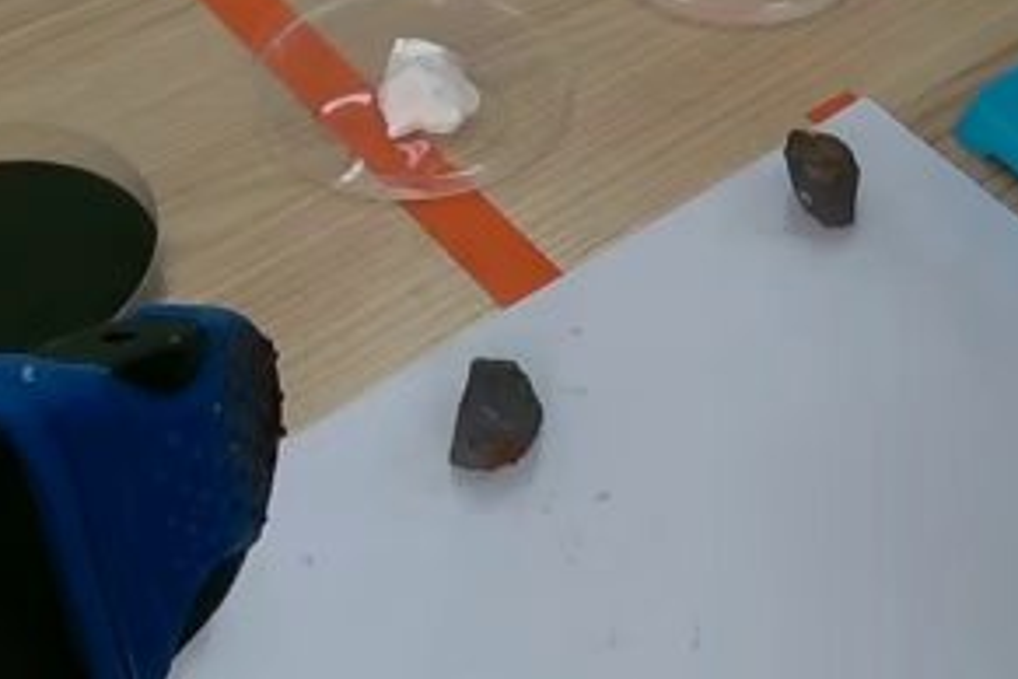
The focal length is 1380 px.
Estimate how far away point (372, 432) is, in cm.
33.1
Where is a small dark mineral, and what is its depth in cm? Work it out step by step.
Position in the image: (502, 414)
Opposite edges: (489, 470), (510, 363)
Apparent span = √((510 - 489)² + (470 - 363)²) = 109 px
Actual span ≈ 2.6 cm
Depth = focal length × actual span / apparent span = 1380 × 2.6 / 109 = 32.9 cm
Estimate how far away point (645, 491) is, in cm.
32.8
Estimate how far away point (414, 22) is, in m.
0.422
